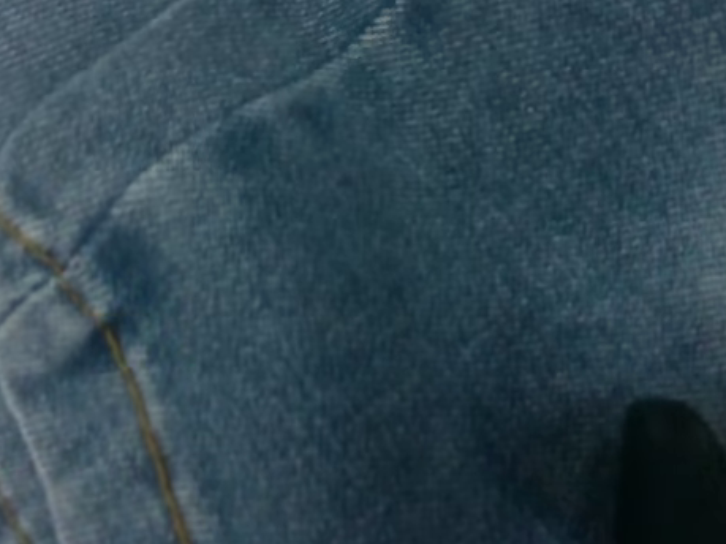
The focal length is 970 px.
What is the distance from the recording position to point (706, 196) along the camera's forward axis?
12.9 cm

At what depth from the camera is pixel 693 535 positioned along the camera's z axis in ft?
0.295

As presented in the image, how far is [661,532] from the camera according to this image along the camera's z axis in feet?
0.299

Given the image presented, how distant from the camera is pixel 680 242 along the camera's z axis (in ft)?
0.423

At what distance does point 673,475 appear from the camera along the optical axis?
0.102 meters

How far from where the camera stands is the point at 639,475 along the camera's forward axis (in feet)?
0.356

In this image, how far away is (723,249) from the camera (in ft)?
0.421
